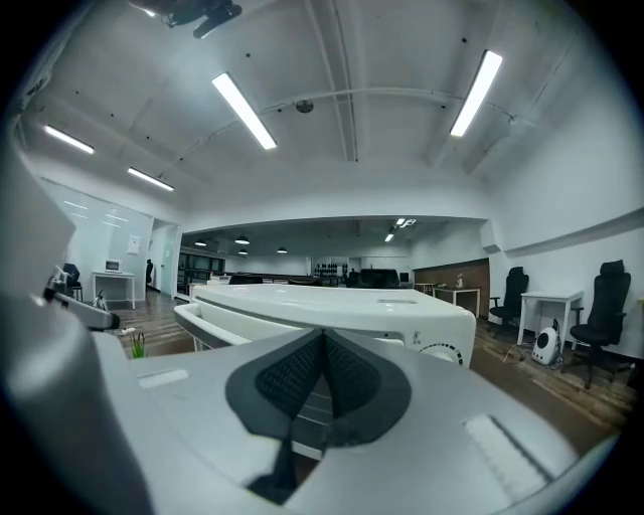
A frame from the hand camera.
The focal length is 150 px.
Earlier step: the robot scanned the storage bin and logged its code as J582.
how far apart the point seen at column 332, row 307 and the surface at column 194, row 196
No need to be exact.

5.7 meters

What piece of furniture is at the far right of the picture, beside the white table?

A black office chair

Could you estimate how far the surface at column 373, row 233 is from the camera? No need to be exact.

4.3 meters

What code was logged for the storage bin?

J582

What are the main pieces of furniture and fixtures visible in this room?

Chairs, tables, ceiling lights

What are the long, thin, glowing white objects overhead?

Ceiling lights

